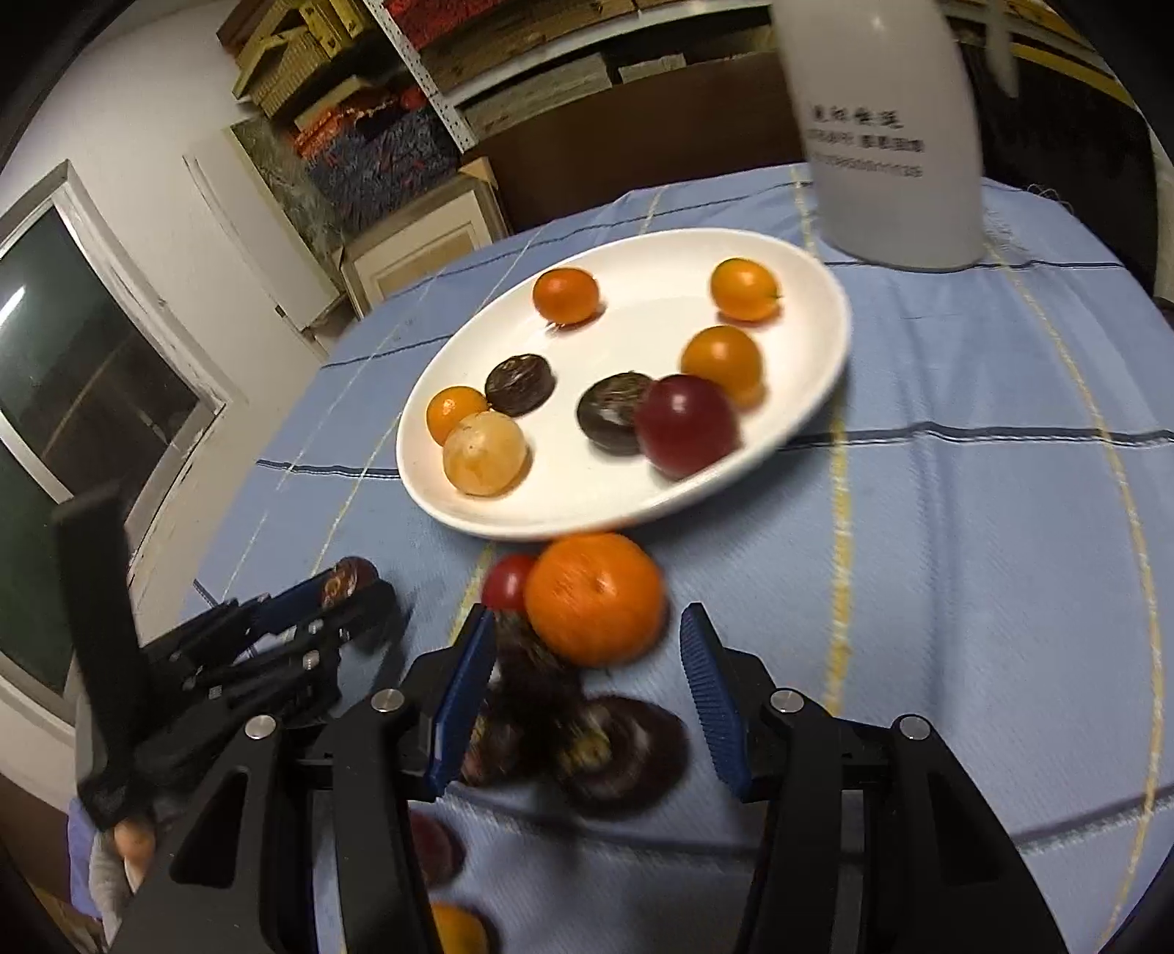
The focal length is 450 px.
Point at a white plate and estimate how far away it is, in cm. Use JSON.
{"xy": [654, 279], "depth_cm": 29.0}
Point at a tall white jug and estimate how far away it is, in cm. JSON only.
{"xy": [886, 216], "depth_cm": 19.9}
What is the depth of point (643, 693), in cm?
14.7
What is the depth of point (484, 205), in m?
0.96
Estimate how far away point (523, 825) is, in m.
0.13
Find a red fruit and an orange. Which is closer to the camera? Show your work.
Red fruit: pixel (687, 425), depth ≈ 15.8 cm
Orange: pixel (593, 588), depth ≈ 13.8 cm
Comparison: 13.8 < 15.8
Answer: orange
